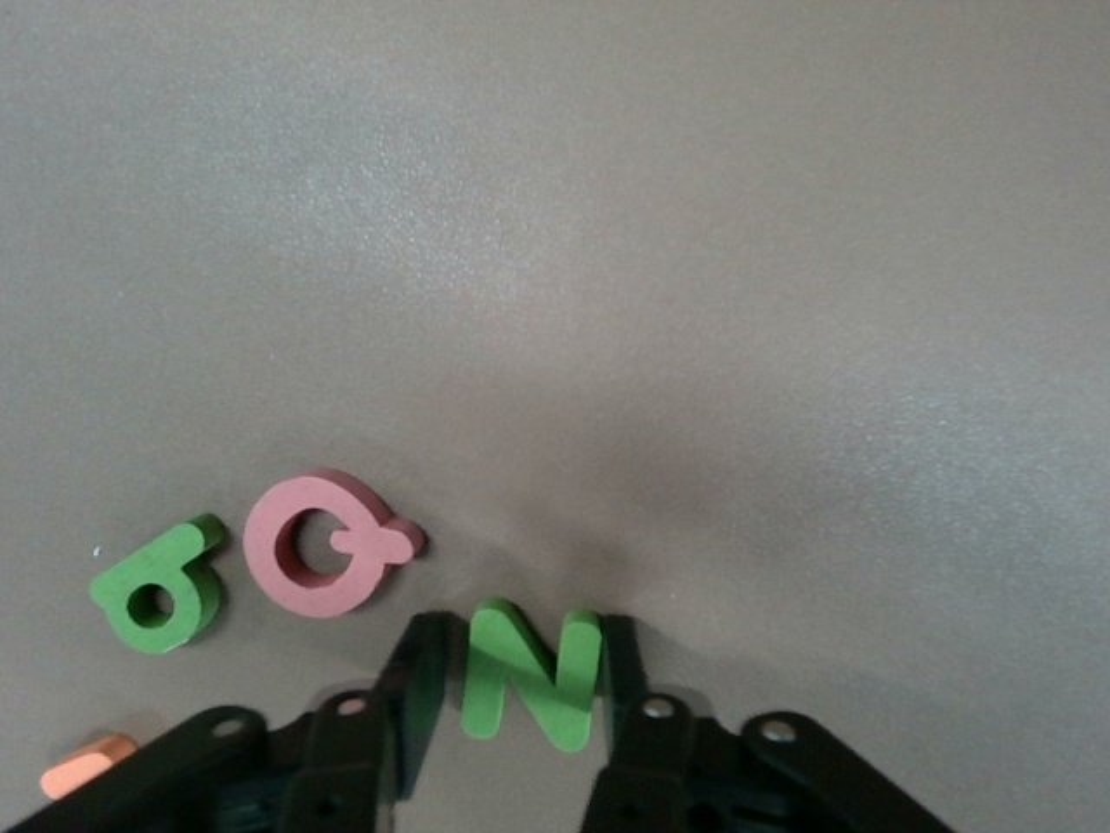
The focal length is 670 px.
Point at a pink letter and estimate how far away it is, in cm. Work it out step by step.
Position in the image: (378, 538)
Edge pixels: (269, 595), (373, 491)
Apparent span = sqrt((373 - 269)^2 + (595 - 491)^2) = 147 px
True span ≈ 3.4 cm
Distance = focal length * true span / apparent span = 670 * 3.4 / 147 = 15.5 cm
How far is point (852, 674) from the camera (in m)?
0.15
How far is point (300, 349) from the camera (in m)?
0.15
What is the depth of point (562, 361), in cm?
14.9
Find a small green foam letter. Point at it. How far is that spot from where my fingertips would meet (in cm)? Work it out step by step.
Where the fingertips would meet: pixel (518, 678), depth ≈ 16.4 cm
Small green foam letter: pixel (167, 564), depth ≈ 15.4 cm
Forward = object depth - fingertip depth = 15.4 - 16.4 = -1.0 cm
Right of the fingertips ≈ -8.0 cm
Down from the fingertips ≈ -3.0 cm
Total distance = sqrt(forward^2 + right^2 + down^2) = sqrt((-1.0)^2 + (-8.0)^2 + (-3.0)^2) = 8.6 cm
